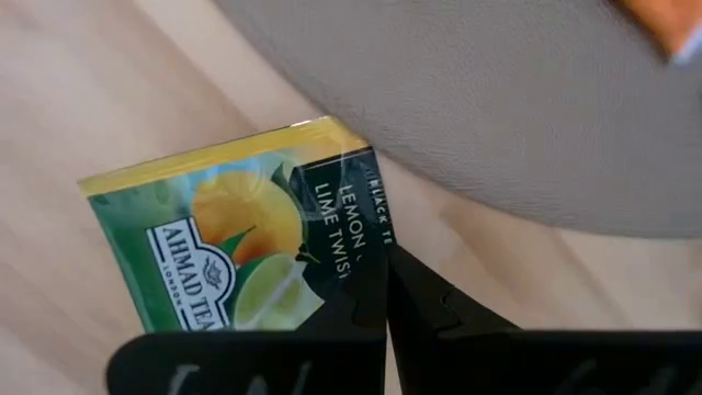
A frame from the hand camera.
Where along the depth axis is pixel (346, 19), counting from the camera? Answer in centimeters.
approx. 9.5 cm
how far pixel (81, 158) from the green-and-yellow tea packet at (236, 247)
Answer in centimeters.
approx. 4.6 cm
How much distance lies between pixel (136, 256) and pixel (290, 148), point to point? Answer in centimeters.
approx. 5.2 cm
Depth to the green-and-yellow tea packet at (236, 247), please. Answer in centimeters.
approx. 10.0 cm
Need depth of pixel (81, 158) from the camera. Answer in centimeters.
approx. 9.3 cm
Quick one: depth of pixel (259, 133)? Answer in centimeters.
approx. 9.8 cm
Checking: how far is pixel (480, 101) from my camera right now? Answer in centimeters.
approx. 10.3 cm
